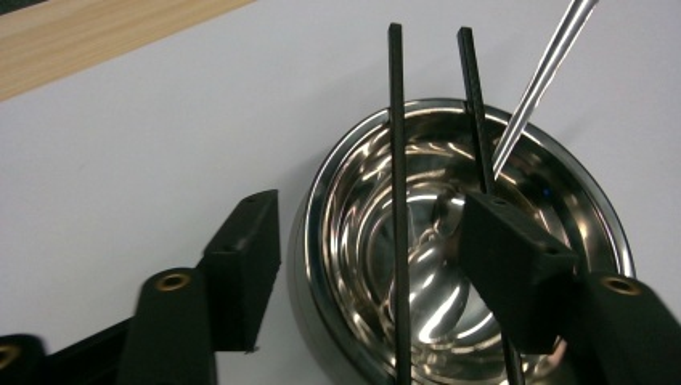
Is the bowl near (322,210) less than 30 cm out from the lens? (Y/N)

Y.

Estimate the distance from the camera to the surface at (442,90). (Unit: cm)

23.5 cm.

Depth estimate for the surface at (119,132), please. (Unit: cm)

19.8 cm.

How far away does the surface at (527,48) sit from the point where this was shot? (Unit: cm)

25.9 cm.

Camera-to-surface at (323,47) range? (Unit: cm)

23.8 cm.

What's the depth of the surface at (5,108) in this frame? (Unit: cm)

19.6 cm.

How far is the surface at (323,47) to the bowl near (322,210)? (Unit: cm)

14.6 cm.

